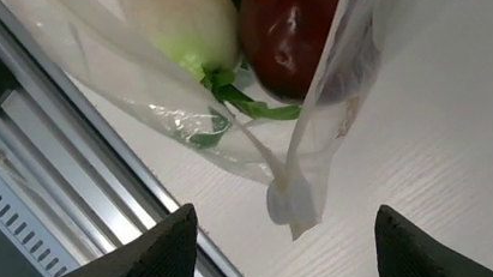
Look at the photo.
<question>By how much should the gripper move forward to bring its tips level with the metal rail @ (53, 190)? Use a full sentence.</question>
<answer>In the gripper's forward direction, the gap from the tips to the metal rail @ (53, 190) measures 17.2 centimetres.</answer>
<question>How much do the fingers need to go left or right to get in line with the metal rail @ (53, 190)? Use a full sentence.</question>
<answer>Centering the tool tip on the metal rail @ (53, 190) calls for a sideways translation of 21.4 centimetres to the left.</answer>
